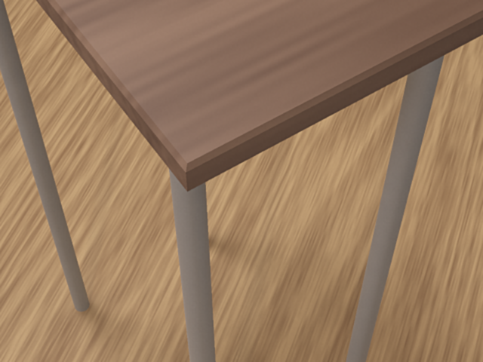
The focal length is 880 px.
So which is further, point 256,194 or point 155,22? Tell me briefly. It's point 256,194.
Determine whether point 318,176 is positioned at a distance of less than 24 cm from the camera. No
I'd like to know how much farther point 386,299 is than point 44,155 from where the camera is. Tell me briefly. Estimated 10.2 cm.
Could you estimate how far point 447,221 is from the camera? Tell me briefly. Roughly 48.3 cm from the viewpoint.
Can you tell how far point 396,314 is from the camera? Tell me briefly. Roughly 44.8 cm.
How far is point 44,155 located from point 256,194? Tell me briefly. approx 16.8 cm
